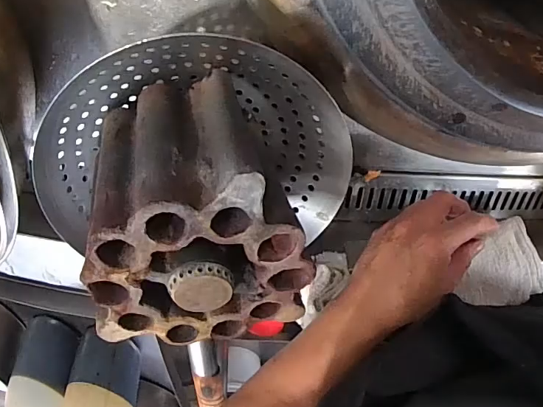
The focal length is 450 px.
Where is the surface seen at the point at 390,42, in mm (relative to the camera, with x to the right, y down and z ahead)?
(71, -99, 259)

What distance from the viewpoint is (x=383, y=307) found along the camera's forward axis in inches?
13.16

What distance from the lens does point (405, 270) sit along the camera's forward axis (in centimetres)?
33.4

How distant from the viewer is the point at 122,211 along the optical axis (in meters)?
0.25

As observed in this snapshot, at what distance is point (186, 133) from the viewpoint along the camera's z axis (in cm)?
28.6

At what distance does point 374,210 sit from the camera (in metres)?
0.50

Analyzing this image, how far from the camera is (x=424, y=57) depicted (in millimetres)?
256

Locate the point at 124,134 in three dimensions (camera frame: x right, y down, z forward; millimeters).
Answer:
(-106, -43, 307)

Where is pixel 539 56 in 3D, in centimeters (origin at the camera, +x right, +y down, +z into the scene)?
(21.9, -12.1, 31.3)

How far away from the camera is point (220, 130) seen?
0.886ft

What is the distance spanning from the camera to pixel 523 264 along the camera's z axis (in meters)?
0.44

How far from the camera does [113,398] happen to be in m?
0.48
